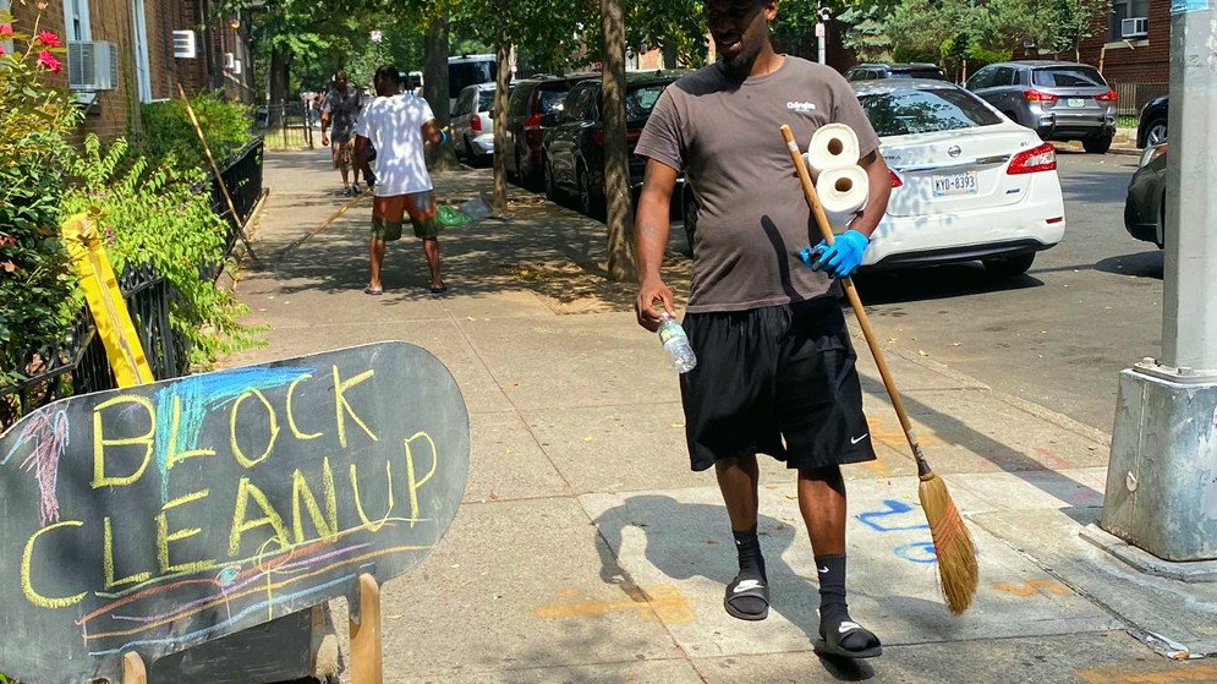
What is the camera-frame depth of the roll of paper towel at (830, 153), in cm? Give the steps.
Edge pixels: (806, 155), (859, 140)
Actual size across the view ~ 16.1 cm
Apparent size = sqrt((859 - 806)**2 + (155 - 140)**2) = 55 px
Focal length ~ 1420 px
Distance from the camera = focal length * actual size / apparent size = 1420 * 16.1 / 55 = 415.7 cm
